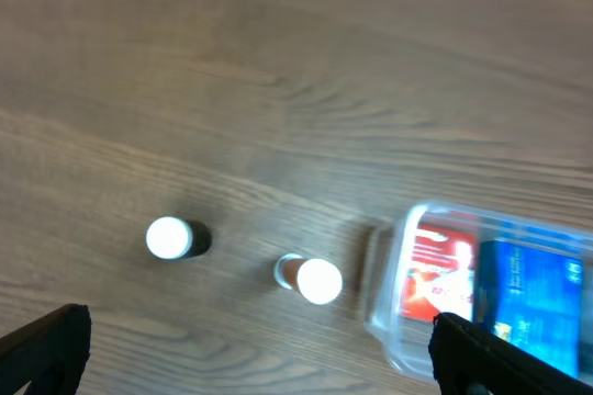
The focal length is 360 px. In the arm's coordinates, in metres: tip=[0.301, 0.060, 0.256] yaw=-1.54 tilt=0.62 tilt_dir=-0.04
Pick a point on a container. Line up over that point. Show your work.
Container: at (537, 236)
Going straight down, the gripper lands at: (245, 275)
Offset right in the image ≈ 0.274 m
Offset up in the image ≈ 0.039 m
Image right, in the arm's axes = (cos(yaw), sin(yaw)) = (cos(-1.54), sin(-1.54)) = (0.031, -1.000)
Image up, in the arm's axes = (-sin(yaw), cos(yaw)) = (1.000, 0.031)
Move = offset right × image right + offset up × image up = 0.274 × (0.031, -1.000) + 0.039 × (1.000, 0.031) = (0.047, -0.273) m
Target = tip + move = (0.301, 0.060) + (0.047, -0.273) = (0.348, -0.213) m
Length of the move = √(0.047² + (-0.273)²) = 0.277 m
Lined up already (within 0.02 m)? 0.277 ≥ 0.02, so no
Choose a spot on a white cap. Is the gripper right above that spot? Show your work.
White cap: at (168, 235)
Going straight down, the gripper lands at: (245, 275)
Offset right in the image ≈ -0.055 m
Offset up in the image ≈ 0.032 m
Image right, in the arm's axes = (cos(yaw), sin(yaw)) = (cos(-1.54), sin(-1.54)) = (0.031, -1.000)
Image up, in the arm's axes = (-sin(yaw), cos(yaw)) = (1.000, 0.031)
Move = offset right × image right + offset up × image up = -0.055 × (0.031, -1.000) + 0.032 × (1.000, 0.031) = (0.030, 0.056) m
Target = tip + move = (0.301, 0.060) + (0.030, 0.056) = (0.331, 0.116) m
Length of the move = √(0.030² + 0.056²) = 0.064 m
Lined up (within 0.02 m)? 0.064 ≥ 0.02, so no
